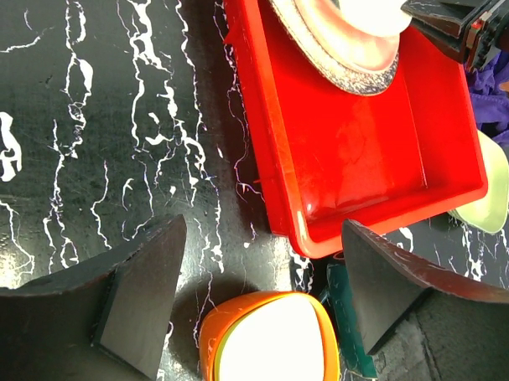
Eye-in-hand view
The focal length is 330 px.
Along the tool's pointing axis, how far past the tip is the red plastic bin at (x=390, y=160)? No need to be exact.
In the gripper's forward direction, the gap from the tips to the red plastic bin at (x=390, y=160) measures 9 in.
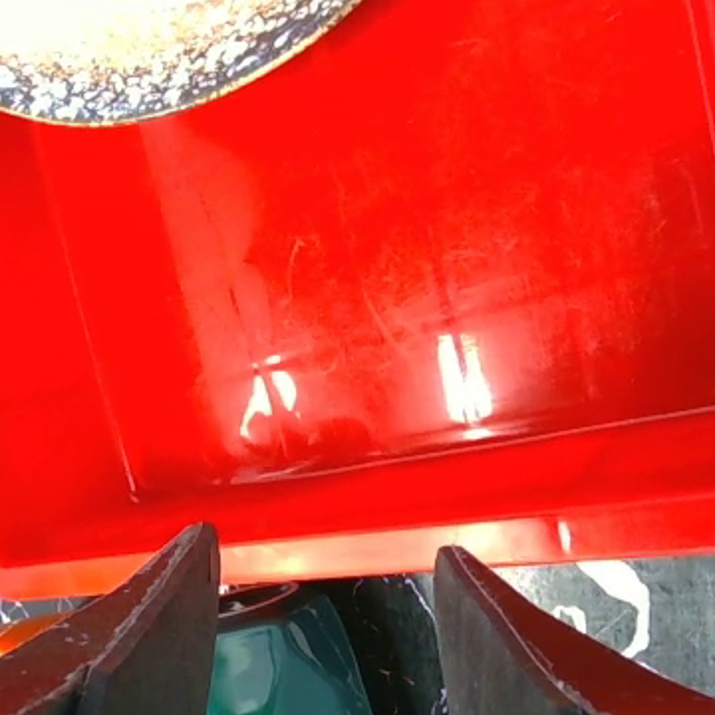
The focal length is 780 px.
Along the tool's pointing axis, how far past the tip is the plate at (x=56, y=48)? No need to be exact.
In the gripper's forward direction, the gap from the tips to the plate at (x=56, y=48) measures 8 in.
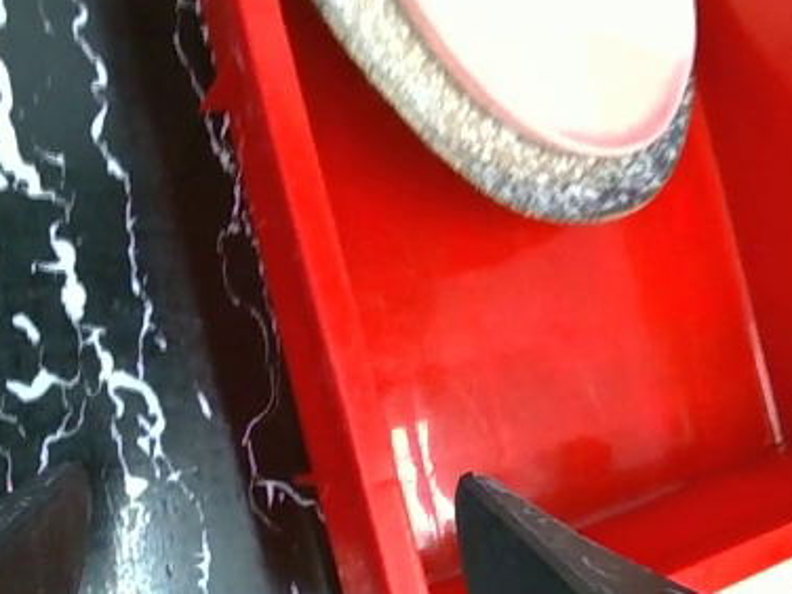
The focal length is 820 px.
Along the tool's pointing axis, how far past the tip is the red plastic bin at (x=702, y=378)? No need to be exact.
In the gripper's forward direction, the gap from the tips to the red plastic bin at (x=702, y=378) measures 7 in.
